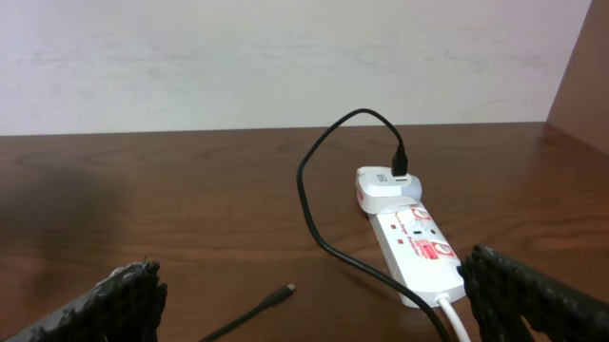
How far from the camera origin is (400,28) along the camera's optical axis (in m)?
0.529

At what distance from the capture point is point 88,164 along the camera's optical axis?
49.1 centimetres

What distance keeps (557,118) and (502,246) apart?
439mm

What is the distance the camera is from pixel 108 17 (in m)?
0.502

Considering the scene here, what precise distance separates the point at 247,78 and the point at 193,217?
11.45 inches

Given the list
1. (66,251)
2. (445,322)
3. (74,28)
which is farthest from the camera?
(74,28)

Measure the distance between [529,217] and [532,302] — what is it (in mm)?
384

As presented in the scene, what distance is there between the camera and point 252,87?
1.871ft

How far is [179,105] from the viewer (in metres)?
0.582

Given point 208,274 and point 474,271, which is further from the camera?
point 208,274

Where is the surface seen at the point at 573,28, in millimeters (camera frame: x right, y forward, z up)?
(483, 545, 251)

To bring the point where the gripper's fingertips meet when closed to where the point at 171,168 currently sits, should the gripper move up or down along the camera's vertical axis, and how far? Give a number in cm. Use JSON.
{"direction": "up", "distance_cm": 3.7}

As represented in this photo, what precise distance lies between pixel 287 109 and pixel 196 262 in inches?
14.12

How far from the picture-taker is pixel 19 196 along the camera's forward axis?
1.370ft

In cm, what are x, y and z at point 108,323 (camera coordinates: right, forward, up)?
(-4.5, 7.2, -3.6)

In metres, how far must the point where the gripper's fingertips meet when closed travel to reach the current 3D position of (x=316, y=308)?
0.199

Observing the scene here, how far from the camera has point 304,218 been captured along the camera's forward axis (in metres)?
0.371

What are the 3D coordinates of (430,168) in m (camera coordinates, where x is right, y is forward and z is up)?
(0.200, 0.477, 0.002)

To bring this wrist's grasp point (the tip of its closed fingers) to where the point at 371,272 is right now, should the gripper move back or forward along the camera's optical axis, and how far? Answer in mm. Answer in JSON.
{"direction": "forward", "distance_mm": 187}

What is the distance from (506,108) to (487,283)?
2.186ft

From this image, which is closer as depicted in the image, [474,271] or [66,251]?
[474,271]

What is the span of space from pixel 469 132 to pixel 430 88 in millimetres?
113

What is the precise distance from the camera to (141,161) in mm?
499

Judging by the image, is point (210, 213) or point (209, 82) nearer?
point (210, 213)

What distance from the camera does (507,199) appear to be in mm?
407

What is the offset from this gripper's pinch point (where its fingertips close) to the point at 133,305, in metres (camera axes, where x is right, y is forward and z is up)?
(-0.045, -0.013, -0.001)

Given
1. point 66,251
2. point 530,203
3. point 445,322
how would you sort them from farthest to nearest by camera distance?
point 530,203
point 66,251
point 445,322
